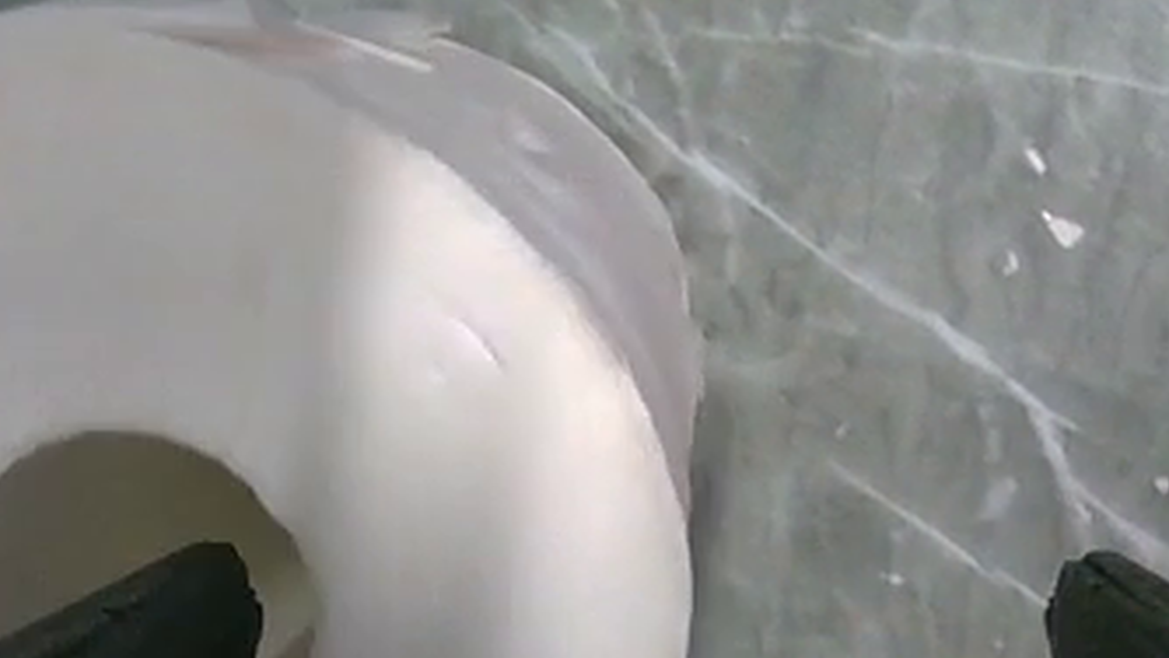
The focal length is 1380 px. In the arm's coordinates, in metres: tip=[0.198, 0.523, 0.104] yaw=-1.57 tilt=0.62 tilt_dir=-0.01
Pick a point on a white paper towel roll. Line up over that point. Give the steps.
White paper towel roll: at (68, 292)
Going straight down, the gripper lands at: (676, 561)
Error right in the image ≈ -0.058 m
Error up in the image ≈ 0.032 m
Image right, in the arm's axes = (cos(yaw), sin(yaw)) = (cos(-1.57), sin(-1.57)) = (0.001, -1.000)
Image up, in the arm's axes = (-sin(yaw), cos(yaw)) = (1.000, 0.001)
Move = error right · image right + error up · image up = -0.058 · (0.001, -1.000) + 0.032 · (1.000, 0.001) = (0.032, 0.058) m
New position = tip + move = (0.198, 0.523) + (0.032, 0.058) = (0.230, 0.581) m
Length of the move = √(0.032² + 0.058²) = 0.066 m
Lined up already (within 0.02 m)? 0.066 ≥ 0.02, so no
